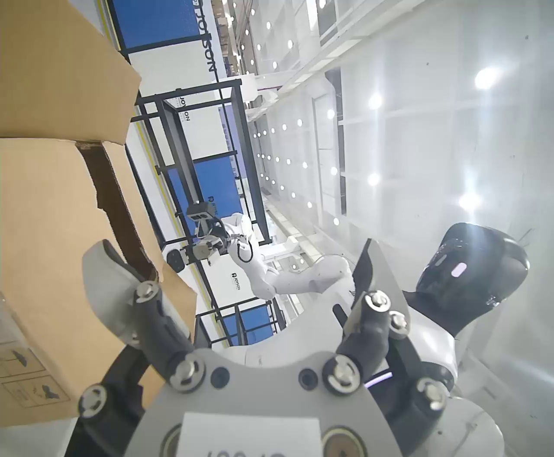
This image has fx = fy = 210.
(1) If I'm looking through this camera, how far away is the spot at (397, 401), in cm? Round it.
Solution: 7 centimeters
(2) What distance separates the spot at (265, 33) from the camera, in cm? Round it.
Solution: 465 centimeters
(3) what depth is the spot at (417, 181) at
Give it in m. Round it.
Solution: 4.16 meters
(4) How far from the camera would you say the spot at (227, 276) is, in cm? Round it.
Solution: 368 centimeters
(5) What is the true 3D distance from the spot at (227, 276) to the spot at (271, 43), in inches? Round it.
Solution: 218 inches
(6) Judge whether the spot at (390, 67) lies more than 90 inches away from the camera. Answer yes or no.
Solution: yes
